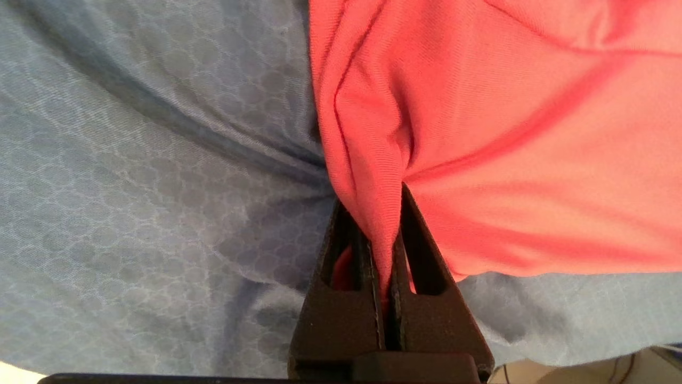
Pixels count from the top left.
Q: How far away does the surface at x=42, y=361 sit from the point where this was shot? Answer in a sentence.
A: It's roughly 149 mm from the lens.
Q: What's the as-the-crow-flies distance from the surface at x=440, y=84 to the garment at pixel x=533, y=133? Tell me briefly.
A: Roughly 44 mm.
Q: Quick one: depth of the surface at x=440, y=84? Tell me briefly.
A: Roughly 102 mm.
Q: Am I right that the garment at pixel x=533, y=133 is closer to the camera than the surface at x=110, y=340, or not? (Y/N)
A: Y.
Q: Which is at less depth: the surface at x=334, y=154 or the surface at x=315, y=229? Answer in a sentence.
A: I'd say the surface at x=334, y=154.
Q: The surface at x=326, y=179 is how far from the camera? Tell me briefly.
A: Roughly 117 mm from the viewpoint.
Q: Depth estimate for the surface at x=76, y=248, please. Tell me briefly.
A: Looks like 110 mm.
